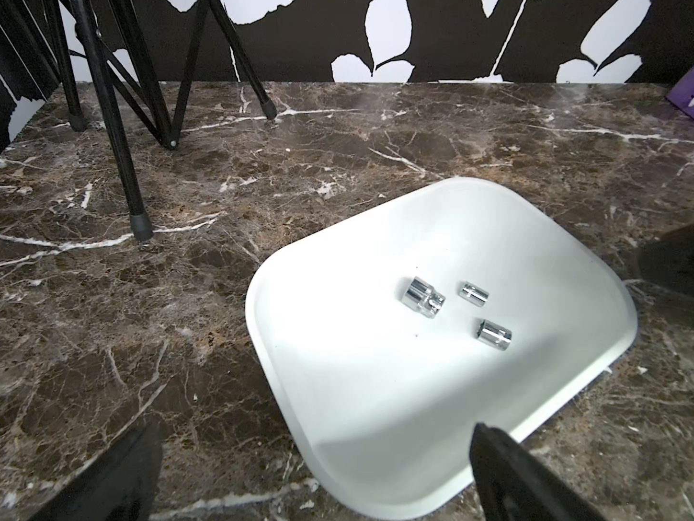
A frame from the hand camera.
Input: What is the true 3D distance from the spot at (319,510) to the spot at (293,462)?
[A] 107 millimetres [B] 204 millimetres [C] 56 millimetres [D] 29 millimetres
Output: D
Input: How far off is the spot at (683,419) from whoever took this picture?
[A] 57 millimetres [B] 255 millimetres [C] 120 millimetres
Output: B
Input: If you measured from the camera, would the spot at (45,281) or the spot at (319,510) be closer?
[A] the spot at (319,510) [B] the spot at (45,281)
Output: A
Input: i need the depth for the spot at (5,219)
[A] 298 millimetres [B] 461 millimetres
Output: A
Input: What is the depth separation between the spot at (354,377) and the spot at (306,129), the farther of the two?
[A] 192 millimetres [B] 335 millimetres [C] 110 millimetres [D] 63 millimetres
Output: A
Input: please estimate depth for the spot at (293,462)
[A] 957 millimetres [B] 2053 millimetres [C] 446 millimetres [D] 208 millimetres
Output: D
